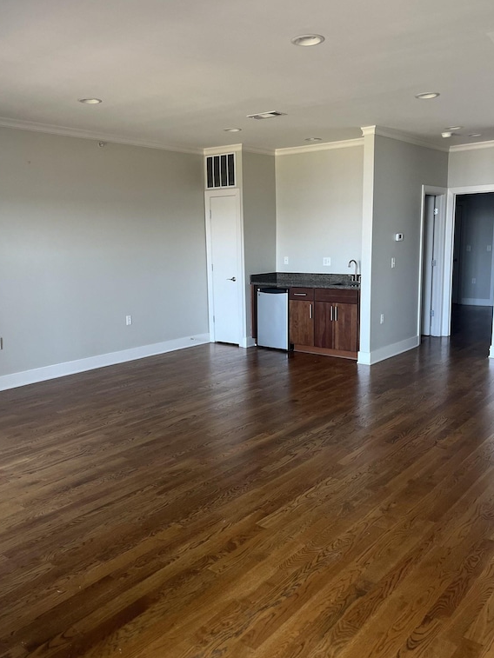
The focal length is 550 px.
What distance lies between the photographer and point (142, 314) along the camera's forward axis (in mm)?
6876

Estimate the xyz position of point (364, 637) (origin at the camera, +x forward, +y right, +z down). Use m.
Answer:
(2.12, 0.45, 1.18)

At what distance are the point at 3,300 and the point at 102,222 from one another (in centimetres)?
145

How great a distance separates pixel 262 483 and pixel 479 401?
2.53m

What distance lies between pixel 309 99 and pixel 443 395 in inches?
114

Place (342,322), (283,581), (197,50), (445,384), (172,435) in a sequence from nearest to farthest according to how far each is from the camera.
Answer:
(283,581), (197,50), (172,435), (445,384), (342,322)

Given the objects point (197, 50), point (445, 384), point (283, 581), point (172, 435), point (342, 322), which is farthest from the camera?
point (342, 322)

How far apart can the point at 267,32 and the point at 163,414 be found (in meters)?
3.05

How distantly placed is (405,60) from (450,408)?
2.79 meters

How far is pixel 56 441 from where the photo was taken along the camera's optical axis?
13.8 ft

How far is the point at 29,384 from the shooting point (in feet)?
18.8

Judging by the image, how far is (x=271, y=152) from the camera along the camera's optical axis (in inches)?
297

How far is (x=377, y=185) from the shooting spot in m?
6.16

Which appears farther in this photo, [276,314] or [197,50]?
[276,314]

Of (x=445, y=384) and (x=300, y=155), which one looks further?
(x=300, y=155)

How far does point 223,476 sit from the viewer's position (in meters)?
3.54

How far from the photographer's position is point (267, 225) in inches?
301

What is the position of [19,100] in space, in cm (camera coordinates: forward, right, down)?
(453, -187, -188)

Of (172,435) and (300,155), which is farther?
(300,155)

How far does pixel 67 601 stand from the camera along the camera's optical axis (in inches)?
92.9

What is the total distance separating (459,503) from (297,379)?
2.82 metres

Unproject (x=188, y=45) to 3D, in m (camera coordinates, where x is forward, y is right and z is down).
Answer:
(3.23, -0.34, -1.66)

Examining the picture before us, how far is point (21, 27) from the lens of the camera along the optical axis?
2.92 m
